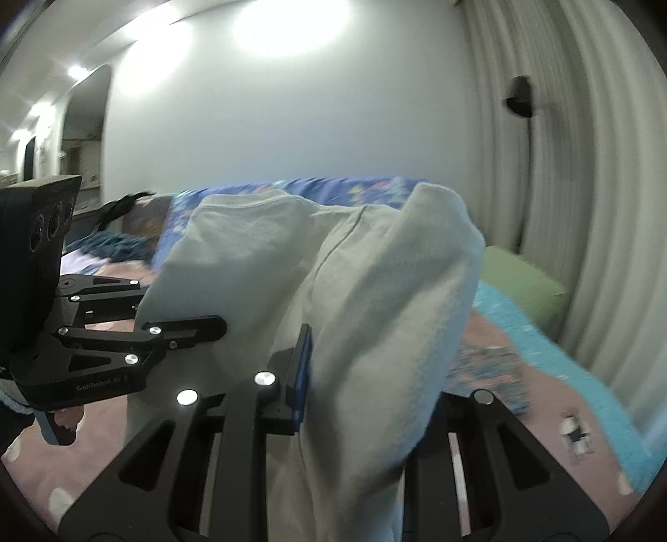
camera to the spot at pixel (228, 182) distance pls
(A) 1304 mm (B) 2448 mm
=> (A) 1304 mm
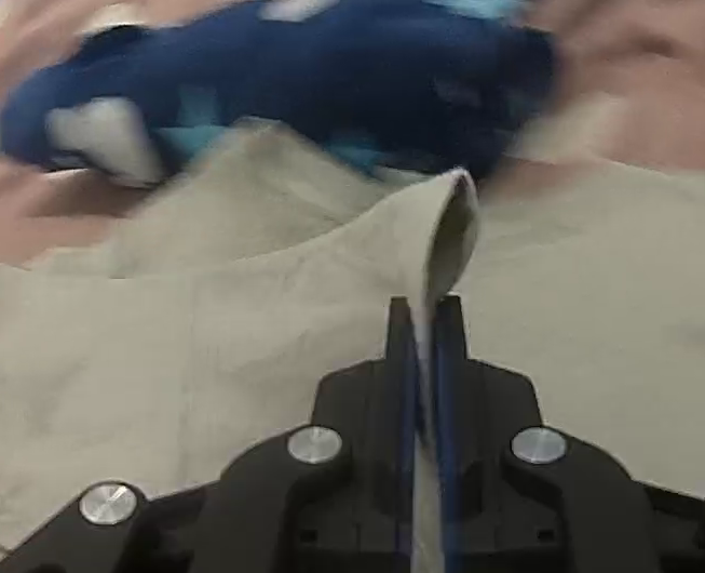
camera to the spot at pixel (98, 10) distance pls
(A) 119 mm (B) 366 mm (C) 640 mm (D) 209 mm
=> (C) 640 mm
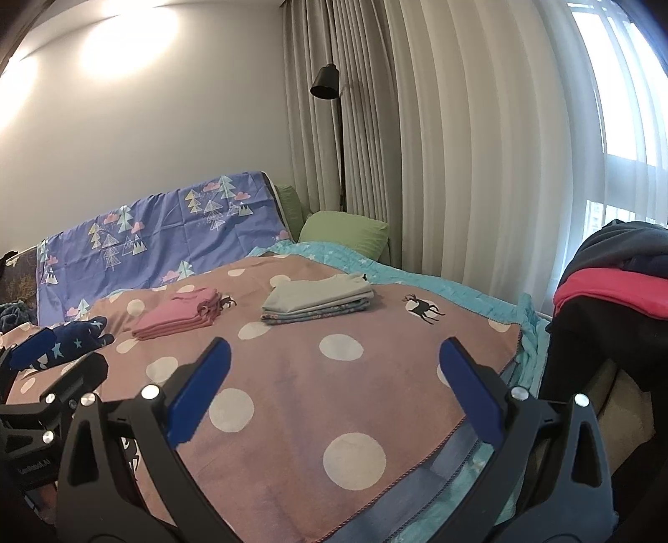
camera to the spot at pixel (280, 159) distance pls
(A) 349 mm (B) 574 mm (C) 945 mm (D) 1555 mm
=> (D) 1555 mm
